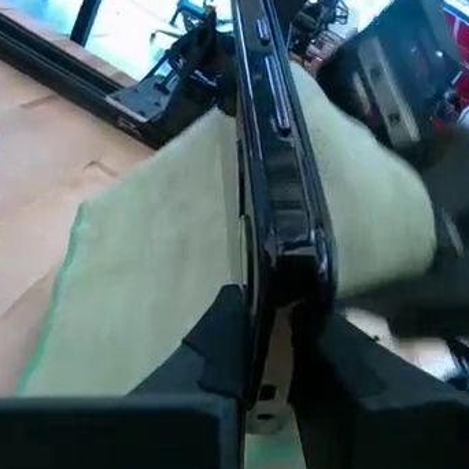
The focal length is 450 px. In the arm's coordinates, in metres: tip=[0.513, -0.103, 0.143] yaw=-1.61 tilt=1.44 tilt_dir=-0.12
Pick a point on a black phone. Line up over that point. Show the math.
Black phone: pixel (269, 162)
Where the gripper would land: below the image
Gap right in the image ≈ -0.024 m
Gap up in the image ≈ -0.010 m, after correcting for the viewing angle (in raw pixels, the point is above the landing spot)
Image right, in the arm's axes = (cos(yaw), sin(yaw)) = (cos(-1.61), sin(-1.61)) = (-0.039, -0.999)
Image up, in the arm's axes = (-sin(yaw), cos(yaw)) = (0.999, -0.039)
Move = gap right × image right + gap up × image up = -0.024 × (-0.039, -0.999) + (-0.010) × (0.999, -0.039) = (-0.009, 0.024) m
New position = tip + move = (0.513, -0.103) + (-0.009, 0.024) = (0.504, -0.079) m
Distance to move = √((-0.009)² + 0.024²) = 0.026 m
Already lined up (within 0.02 m)? 0.026 ≥ 0.02, so no
